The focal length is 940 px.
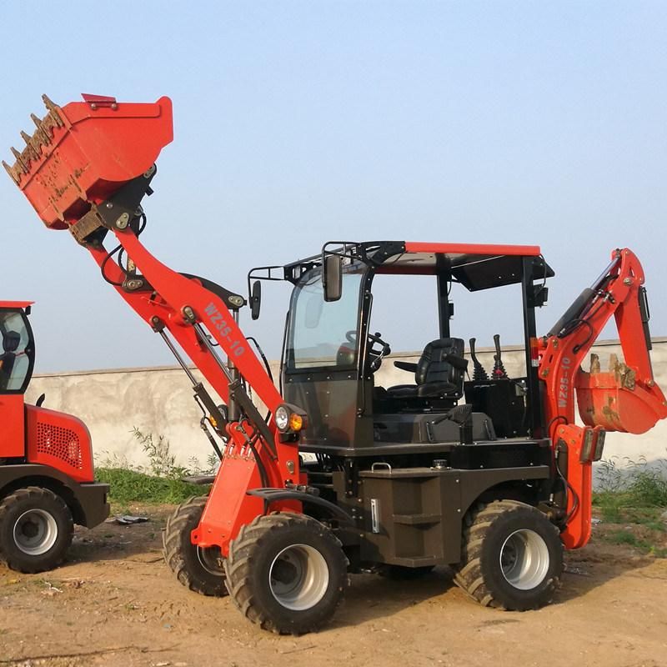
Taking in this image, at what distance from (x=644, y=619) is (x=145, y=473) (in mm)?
10205

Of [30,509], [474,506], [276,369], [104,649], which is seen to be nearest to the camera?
[104,649]

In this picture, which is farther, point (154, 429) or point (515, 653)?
point (154, 429)

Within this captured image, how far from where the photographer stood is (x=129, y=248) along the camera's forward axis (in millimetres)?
6949

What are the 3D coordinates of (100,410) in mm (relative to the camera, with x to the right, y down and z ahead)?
(-4096, 1356, 16578)

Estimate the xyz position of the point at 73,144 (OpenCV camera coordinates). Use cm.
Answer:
(-188, -137, 683)

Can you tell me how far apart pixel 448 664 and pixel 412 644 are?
467 mm

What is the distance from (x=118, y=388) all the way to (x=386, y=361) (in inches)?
335

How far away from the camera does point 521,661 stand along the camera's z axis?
5922mm

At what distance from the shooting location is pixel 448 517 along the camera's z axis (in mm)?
7047

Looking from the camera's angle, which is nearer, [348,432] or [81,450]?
[348,432]

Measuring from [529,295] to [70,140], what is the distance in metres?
3.88

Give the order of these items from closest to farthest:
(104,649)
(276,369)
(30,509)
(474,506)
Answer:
(104,649)
(474,506)
(30,509)
(276,369)

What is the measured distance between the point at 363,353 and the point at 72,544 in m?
4.70

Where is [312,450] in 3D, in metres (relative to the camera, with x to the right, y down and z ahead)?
(-0.17, 0.92, 7.37)

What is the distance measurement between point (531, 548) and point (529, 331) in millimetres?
1797

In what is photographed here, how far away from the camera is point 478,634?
21.3 feet

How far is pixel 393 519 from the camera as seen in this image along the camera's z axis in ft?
22.8

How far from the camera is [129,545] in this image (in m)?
10.1

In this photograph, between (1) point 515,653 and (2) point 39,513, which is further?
(2) point 39,513

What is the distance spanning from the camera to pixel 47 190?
7.30m

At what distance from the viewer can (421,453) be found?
23.9 feet

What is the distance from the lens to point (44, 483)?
29.8 feet
